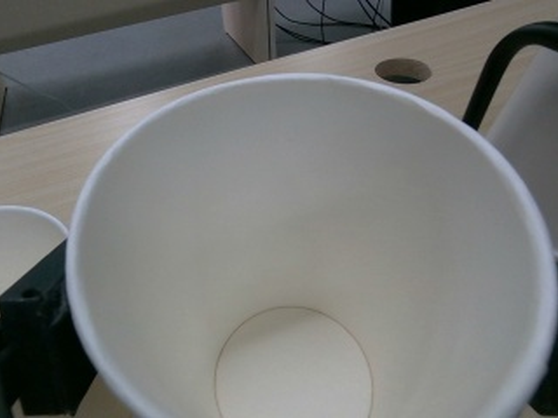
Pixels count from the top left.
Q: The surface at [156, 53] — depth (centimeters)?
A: 188.5 cm.
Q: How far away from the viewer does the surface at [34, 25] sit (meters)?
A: 1.182 m.
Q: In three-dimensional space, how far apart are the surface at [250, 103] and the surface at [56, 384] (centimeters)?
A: 7.3 cm.
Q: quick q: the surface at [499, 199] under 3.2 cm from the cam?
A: No.
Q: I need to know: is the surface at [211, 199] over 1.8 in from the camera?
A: Yes.
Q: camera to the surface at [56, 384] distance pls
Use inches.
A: 2.5 in.
